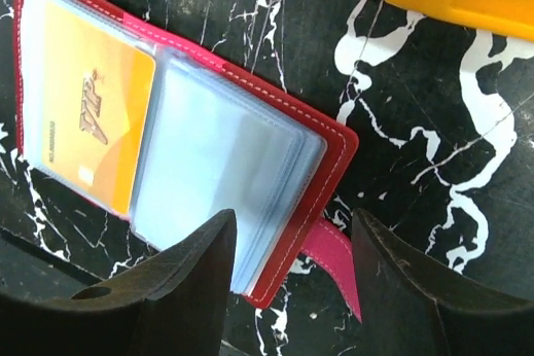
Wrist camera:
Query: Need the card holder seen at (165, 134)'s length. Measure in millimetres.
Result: Around 149 millimetres.
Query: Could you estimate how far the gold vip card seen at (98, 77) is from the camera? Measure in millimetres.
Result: Around 164 millimetres.
